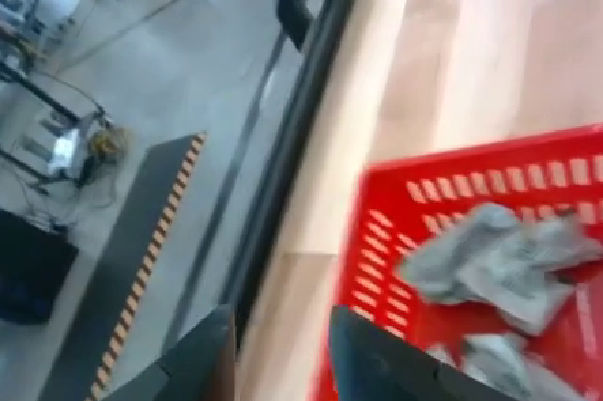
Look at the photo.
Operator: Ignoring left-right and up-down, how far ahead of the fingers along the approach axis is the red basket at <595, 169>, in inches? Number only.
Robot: 2.6
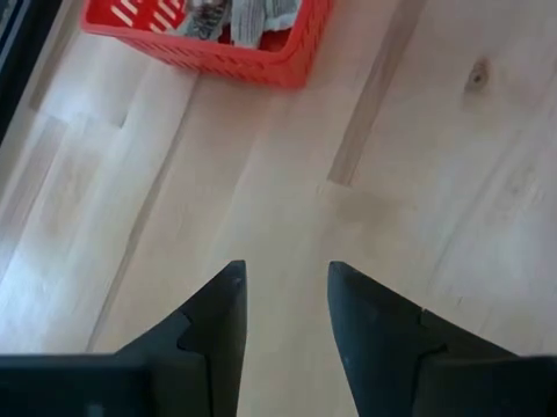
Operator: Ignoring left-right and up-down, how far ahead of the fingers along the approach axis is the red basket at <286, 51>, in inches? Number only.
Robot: 2.3
